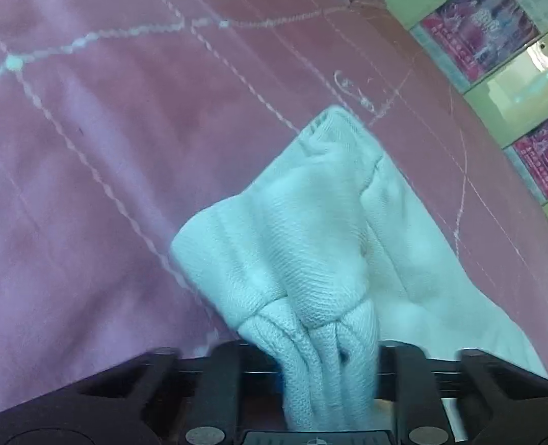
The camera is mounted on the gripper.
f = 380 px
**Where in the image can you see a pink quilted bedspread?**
[62, 163]

